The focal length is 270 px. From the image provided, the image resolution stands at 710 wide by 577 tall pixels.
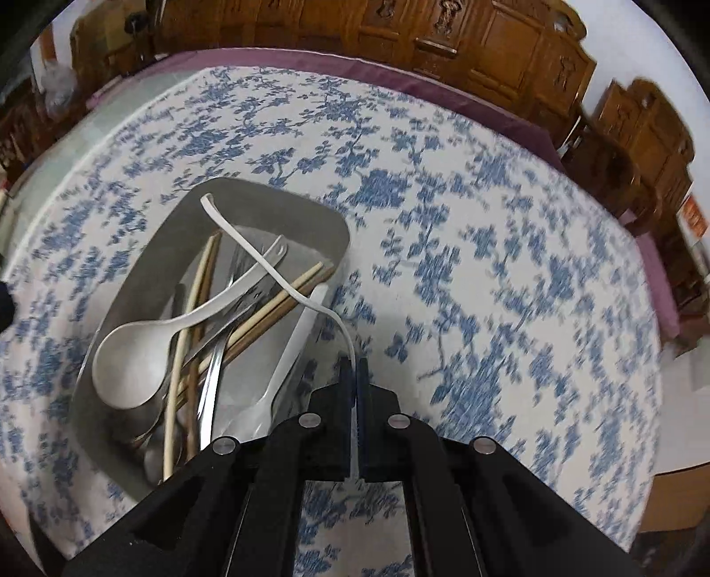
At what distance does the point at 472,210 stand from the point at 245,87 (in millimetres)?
415

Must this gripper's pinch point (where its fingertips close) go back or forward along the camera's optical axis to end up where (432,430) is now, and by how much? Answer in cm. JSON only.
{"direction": "back", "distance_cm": 5.6}

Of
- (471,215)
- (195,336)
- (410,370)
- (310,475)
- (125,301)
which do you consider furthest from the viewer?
(471,215)

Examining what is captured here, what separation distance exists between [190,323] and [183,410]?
61mm

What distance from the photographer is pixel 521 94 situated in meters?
0.658

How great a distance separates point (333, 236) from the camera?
0.180m

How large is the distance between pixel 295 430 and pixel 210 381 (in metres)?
0.112

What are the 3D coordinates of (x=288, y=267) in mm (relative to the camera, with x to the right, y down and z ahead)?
(-49, -24, 201)

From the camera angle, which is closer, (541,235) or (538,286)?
(538,286)

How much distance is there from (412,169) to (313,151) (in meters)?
0.112

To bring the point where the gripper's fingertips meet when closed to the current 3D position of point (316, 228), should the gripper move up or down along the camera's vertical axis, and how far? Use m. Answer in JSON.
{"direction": "up", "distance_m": 0.085}

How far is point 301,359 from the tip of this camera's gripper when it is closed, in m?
0.059

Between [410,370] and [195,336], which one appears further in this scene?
[410,370]

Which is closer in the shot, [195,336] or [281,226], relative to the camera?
[195,336]

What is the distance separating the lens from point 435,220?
250 millimetres

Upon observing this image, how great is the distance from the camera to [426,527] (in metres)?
0.041

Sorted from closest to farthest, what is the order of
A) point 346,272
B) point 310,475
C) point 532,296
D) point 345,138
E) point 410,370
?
point 310,475, point 410,370, point 346,272, point 532,296, point 345,138

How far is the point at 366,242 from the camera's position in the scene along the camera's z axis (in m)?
0.225

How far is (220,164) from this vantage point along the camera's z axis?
245mm

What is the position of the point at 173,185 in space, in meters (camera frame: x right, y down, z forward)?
(-0.190, -0.120, 0.225)

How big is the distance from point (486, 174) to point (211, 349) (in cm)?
36.6

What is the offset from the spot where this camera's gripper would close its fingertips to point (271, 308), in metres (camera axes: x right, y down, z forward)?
(-0.057, -0.031, 0.052)

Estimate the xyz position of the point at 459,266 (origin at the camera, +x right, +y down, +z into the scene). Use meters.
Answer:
(0.094, -0.029, 0.231)

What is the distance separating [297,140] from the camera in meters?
0.273

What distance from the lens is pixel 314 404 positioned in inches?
3.58

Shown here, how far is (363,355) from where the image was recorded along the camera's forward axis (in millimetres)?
186
